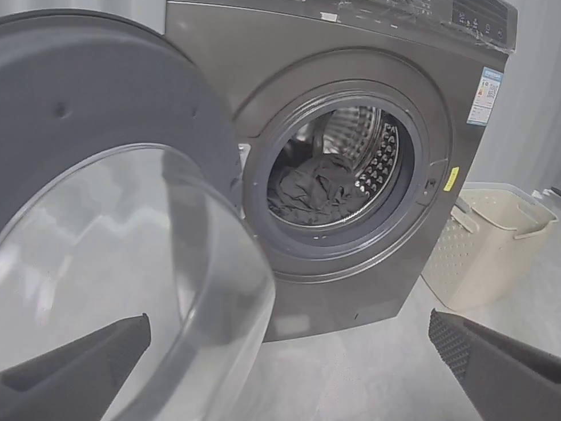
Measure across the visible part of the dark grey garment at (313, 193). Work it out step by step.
Physical span: about 14.9 cm
Opposite edges: (301, 164), (327, 223)
Span in pixels = sqrt((327 - 301)^2 + (223 - 164)^2) = 64 px
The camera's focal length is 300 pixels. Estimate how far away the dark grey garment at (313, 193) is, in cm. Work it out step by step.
Distance from the camera = focal length * physical span / span in pixels = 300 * 14.9 / 64 = 69.8 cm
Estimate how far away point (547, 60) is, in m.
1.198
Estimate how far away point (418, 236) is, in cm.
61.9
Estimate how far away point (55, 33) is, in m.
0.120
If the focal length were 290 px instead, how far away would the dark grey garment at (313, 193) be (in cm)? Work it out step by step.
Distance from the camera = focal length * physical span / span in pixels = 290 * 14.9 / 64 = 67.5 cm
